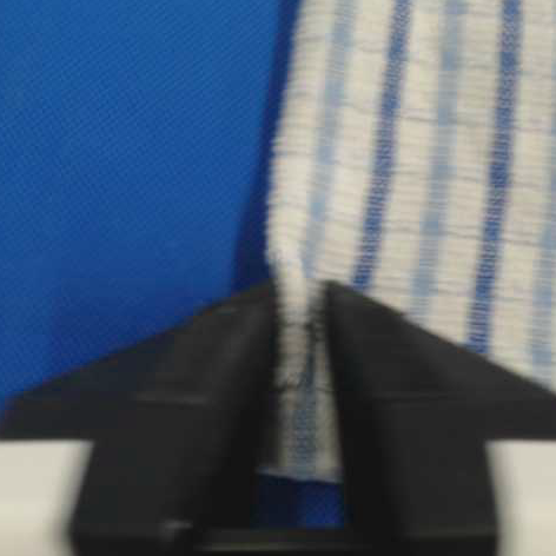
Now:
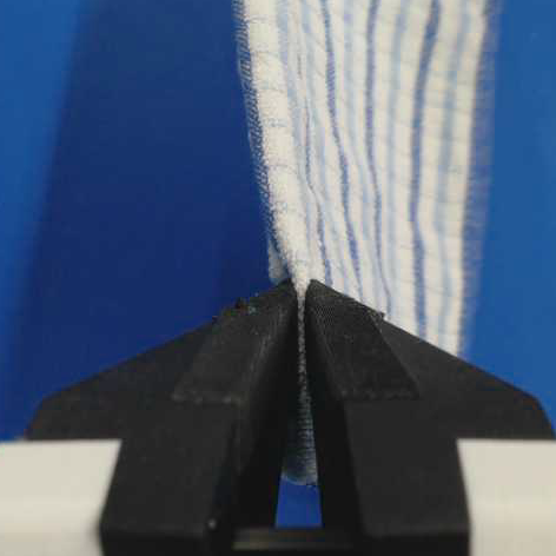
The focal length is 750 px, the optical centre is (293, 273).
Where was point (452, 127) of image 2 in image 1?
out of view
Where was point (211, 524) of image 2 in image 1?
on the gripper
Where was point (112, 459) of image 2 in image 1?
on the gripper
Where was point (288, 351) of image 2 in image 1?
on the gripper
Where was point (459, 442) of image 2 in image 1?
on the gripper
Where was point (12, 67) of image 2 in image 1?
out of view
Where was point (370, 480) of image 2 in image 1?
on the gripper
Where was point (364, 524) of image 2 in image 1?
on the gripper
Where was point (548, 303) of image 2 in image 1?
out of view
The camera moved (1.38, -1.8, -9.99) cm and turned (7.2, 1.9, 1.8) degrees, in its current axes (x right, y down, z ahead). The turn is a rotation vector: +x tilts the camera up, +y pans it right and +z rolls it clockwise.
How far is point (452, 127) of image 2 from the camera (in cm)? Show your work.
Match in image 1: out of view, so can't triangulate
Depth ≈ 28.8 cm
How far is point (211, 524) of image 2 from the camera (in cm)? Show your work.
Match in image 1: it moves with the camera, so can't triangulate
Depth ≈ 7.4 cm
